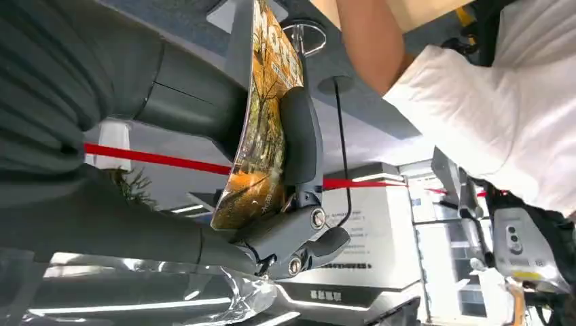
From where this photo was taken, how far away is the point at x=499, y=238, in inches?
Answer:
59 in.
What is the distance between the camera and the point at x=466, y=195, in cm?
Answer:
172 cm.
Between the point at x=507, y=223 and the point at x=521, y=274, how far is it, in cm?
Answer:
24 cm.
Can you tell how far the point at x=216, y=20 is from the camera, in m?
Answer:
1.47 m.
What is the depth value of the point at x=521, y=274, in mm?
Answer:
1385 mm.
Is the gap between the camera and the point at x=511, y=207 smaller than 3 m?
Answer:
Yes.
